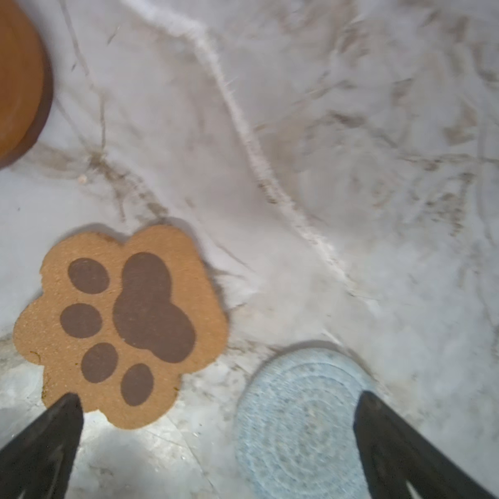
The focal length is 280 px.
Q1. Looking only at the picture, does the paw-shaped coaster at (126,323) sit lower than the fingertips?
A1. No.

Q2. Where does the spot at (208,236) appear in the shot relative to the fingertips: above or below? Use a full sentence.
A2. In the shot, the spot at (208,236) is above the fingertips.

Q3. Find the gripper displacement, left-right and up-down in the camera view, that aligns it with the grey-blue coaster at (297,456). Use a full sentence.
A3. Lining the jaws up with the grey-blue coaster at (297,456) requires a translation of 2.1 in right and 4.5 in down.

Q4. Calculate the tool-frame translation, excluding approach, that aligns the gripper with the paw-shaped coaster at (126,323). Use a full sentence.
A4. The sideways and vertical offset from the gripper's axis to the paw-shaped coaster at (126,323) is 2.3 in left and 1.1 in down.

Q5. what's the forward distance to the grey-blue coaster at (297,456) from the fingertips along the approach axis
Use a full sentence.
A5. Depth-wise, along the approach, the grey-blue coaster at (297,456) lies in front of the fingers by 1.9 in.

